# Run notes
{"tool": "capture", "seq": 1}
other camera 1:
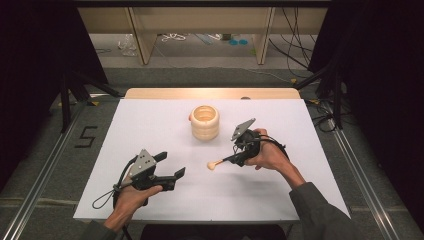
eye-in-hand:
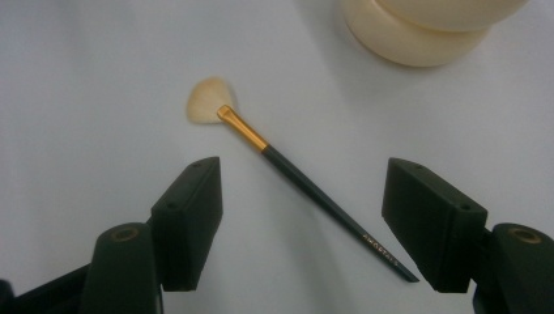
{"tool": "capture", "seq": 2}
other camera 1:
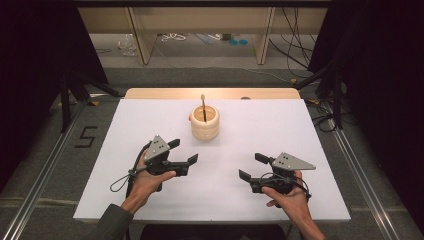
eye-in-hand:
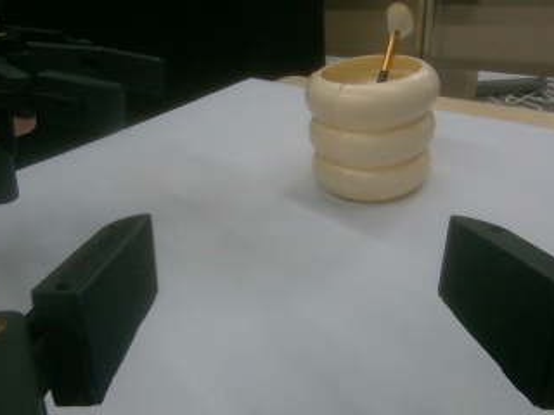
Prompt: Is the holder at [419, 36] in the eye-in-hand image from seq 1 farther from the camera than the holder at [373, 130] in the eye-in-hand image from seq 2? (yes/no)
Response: No.

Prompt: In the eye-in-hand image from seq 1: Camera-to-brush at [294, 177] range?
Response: 161 mm.

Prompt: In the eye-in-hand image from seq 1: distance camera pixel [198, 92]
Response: 169 mm.

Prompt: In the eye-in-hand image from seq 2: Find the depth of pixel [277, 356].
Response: 212 mm.

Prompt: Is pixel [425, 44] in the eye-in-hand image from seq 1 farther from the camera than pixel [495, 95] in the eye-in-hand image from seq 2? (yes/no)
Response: No.

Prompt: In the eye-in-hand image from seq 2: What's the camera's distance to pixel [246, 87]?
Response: 632 mm.

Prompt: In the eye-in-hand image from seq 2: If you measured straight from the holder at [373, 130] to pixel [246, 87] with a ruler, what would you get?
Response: 399 mm.

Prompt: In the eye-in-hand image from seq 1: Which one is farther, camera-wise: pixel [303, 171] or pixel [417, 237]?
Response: Pixel [303, 171].

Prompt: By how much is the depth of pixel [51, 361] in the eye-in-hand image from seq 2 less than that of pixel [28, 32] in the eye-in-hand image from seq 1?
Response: 109 mm.

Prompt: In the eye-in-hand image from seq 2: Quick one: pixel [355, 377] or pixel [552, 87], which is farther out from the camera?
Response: Pixel [552, 87].

